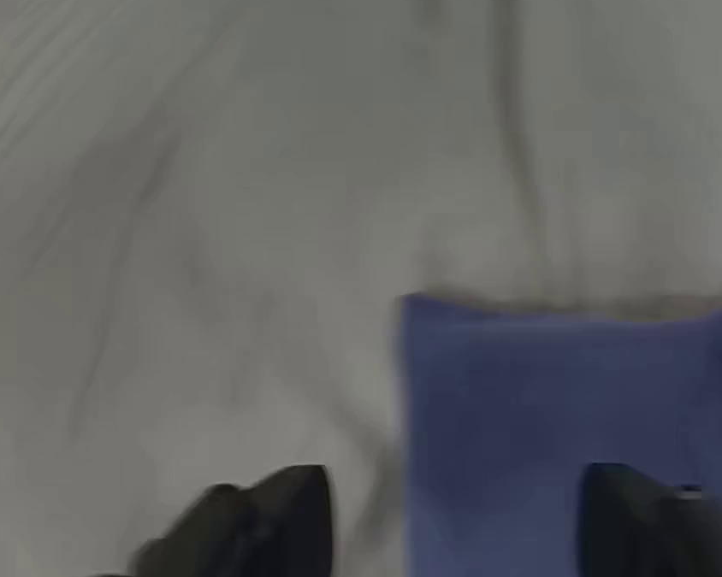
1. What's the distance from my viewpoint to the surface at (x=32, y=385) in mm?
It's roughly 175 millimeters from the lens.
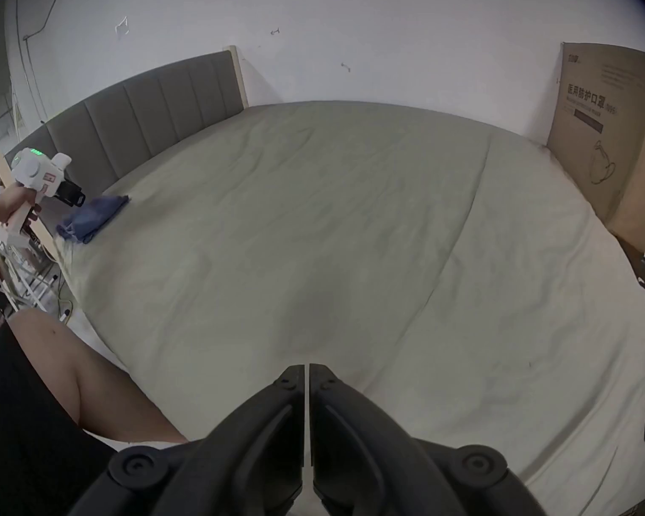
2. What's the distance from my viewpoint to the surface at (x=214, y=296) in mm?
It's roughly 253 millimeters from the lens.
